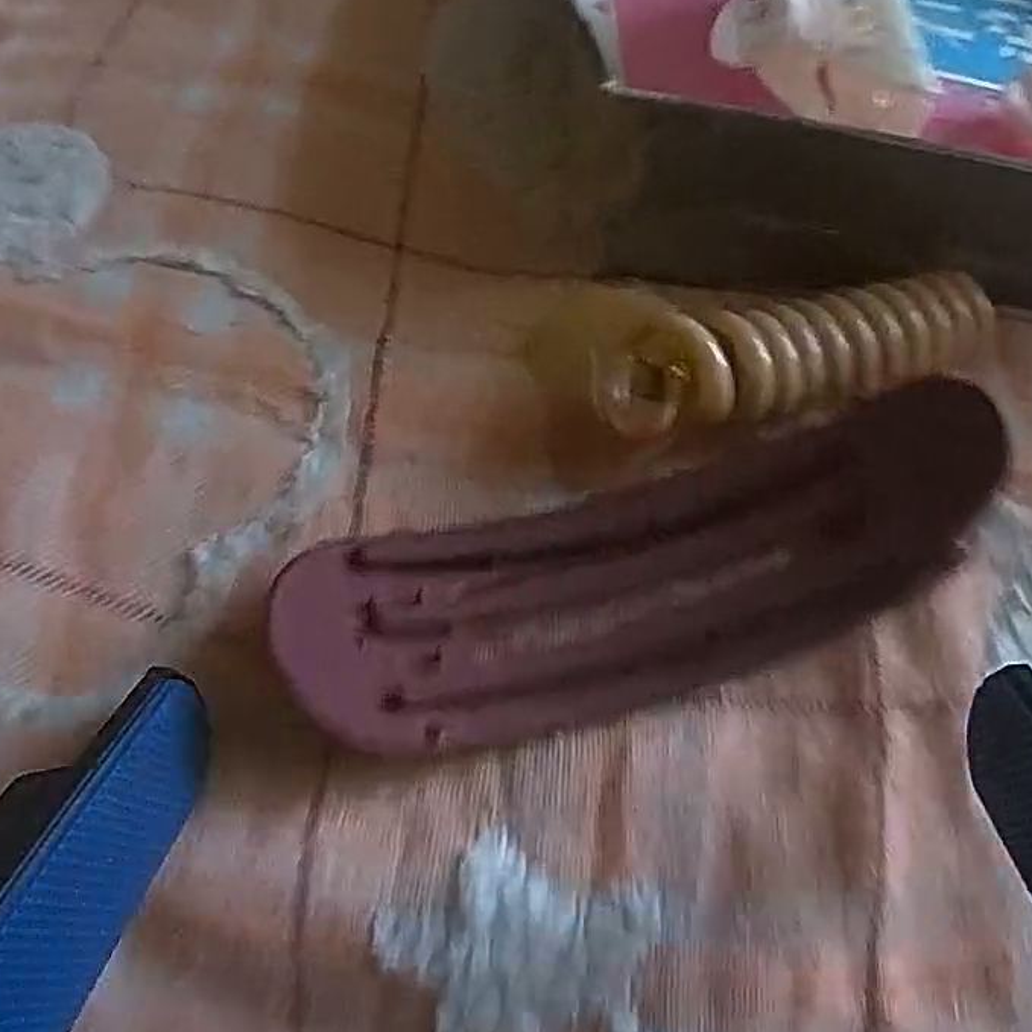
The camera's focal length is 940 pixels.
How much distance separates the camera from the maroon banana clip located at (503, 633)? 12.0 centimeters.
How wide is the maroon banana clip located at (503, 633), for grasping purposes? 3.0 centimeters.
